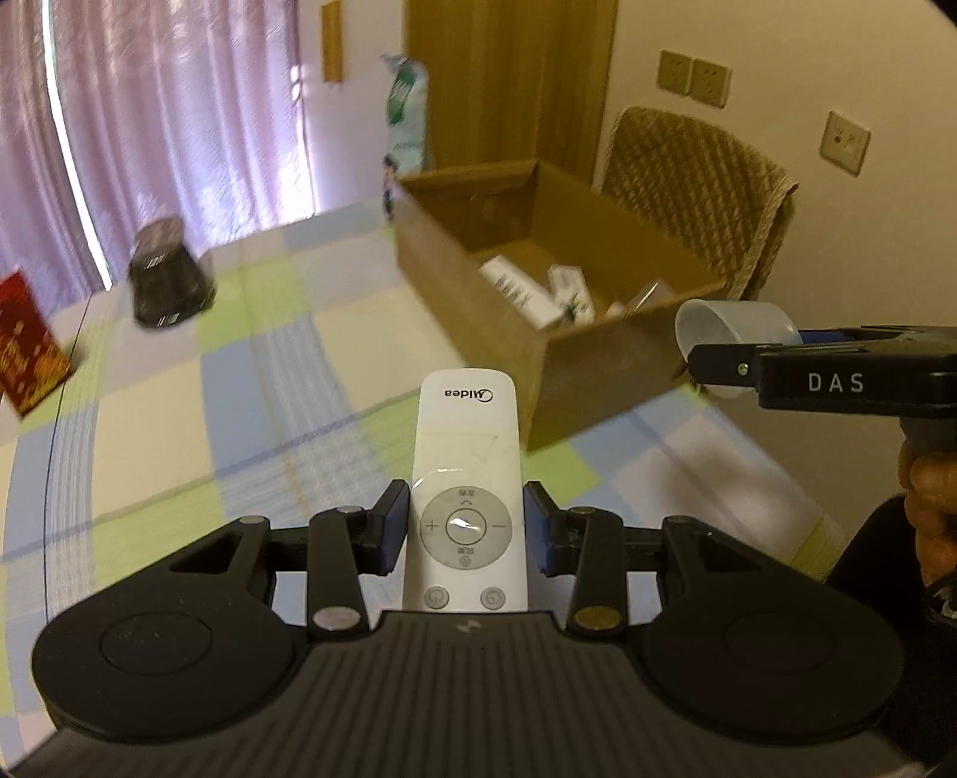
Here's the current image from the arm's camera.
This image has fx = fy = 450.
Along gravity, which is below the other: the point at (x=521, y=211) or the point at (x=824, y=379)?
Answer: The point at (x=521, y=211).
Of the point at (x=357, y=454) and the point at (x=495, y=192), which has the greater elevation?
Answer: The point at (x=495, y=192).
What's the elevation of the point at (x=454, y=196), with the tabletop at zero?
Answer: 9.2 cm.
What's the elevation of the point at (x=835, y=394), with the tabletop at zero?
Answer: 23.5 cm.
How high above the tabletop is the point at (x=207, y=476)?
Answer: 0.0 cm.
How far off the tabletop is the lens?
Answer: 30.9 cm.
